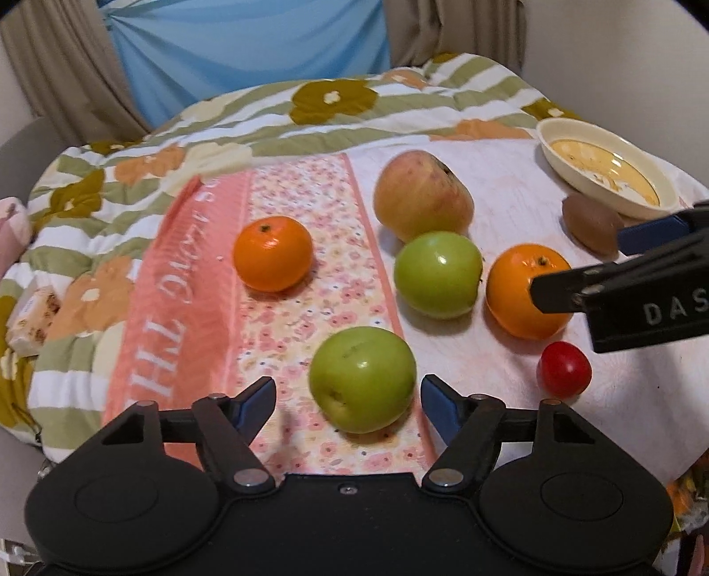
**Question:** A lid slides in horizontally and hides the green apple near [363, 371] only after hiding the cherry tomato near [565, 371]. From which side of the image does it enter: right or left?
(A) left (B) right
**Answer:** (B) right

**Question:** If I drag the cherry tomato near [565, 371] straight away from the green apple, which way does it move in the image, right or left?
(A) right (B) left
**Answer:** (A) right

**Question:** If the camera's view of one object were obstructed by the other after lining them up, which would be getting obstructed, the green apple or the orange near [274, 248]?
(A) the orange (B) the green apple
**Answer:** (A) the orange

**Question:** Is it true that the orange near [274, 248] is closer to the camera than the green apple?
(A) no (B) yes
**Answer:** (A) no

